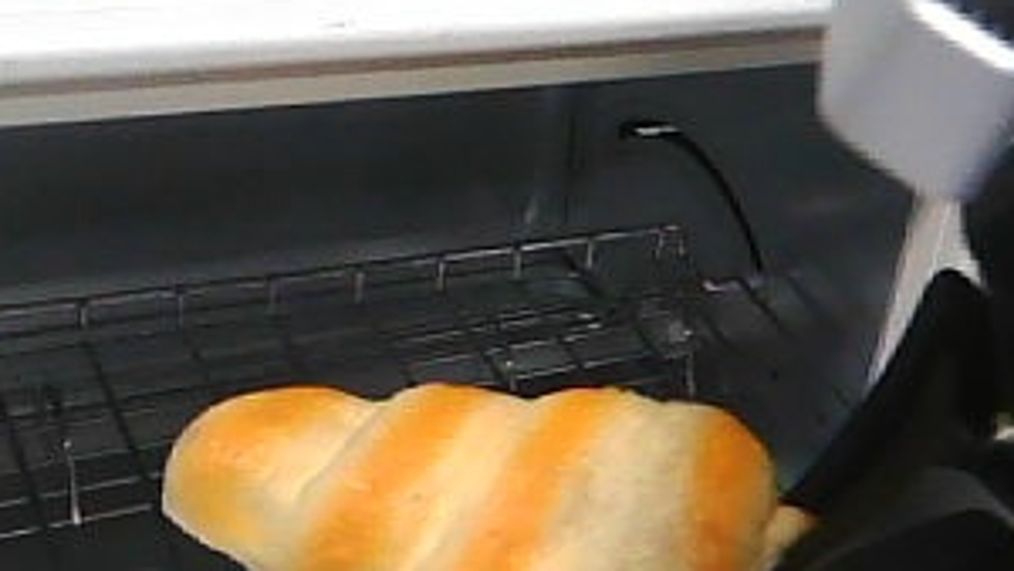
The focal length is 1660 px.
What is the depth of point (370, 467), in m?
0.284
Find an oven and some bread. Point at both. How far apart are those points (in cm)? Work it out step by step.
Oven: at (103, 89), depth ≈ 27.8 cm
Bread: at (562, 549), depth ≈ 27.8 cm
Offset across the image ≈ 10.8 cm
Depth offset = 27.8 - 27.8 = 0.0 cm
Straight-line distance = sqrt(offset across the image^2 + depth offset^2) = sqrt(10.8^2 + 0.0^2) = 10.8 cm
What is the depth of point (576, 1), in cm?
31.5
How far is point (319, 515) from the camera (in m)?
0.281
